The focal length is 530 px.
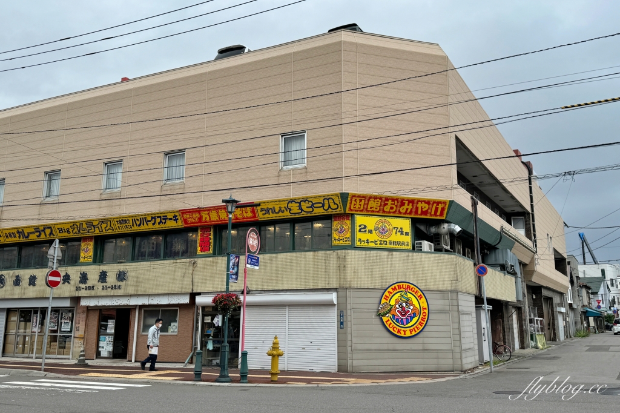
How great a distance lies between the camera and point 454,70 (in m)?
22.0

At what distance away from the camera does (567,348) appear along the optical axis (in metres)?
33.1

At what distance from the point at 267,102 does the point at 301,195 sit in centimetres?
423

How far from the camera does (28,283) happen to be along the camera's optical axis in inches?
993

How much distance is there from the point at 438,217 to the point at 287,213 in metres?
5.68

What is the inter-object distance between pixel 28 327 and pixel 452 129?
70.1 ft

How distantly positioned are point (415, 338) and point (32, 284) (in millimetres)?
18000

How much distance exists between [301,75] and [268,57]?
179 cm

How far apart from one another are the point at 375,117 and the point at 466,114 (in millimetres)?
5404

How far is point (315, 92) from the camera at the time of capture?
20359 millimetres

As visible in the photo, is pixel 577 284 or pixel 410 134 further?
pixel 577 284

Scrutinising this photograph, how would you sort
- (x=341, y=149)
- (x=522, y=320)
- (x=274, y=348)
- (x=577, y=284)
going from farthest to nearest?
(x=577, y=284) > (x=522, y=320) > (x=341, y=149) > (x=274, y=348)

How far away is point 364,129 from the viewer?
1972cm

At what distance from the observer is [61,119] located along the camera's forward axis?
2564cm

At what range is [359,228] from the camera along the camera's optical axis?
19203 millimetres

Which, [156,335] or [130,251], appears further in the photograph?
[130,251]

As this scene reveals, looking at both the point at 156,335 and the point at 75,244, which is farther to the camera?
the point at 75,244

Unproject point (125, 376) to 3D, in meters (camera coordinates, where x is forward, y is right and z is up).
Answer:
(16.50, -5.72, -5.27)

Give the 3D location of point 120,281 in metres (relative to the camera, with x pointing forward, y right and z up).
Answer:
(22.78, -8.10, -3.20)

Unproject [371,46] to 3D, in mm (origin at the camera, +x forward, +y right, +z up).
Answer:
(20406, 2358, 6122)

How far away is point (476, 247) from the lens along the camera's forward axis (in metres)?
21.7

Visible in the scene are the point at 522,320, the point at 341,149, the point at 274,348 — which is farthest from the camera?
the point at 522,320

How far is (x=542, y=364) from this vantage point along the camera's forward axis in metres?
21.8
